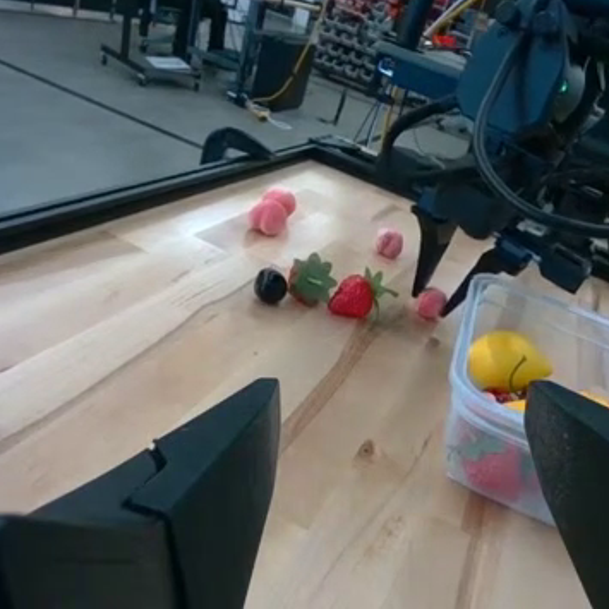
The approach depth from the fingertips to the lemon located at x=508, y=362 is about 25.2 centimeters.
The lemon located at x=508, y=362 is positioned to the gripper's right.
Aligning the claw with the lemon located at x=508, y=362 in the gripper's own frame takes 9.5 centimeters to the right and 11.2 centimeters down.
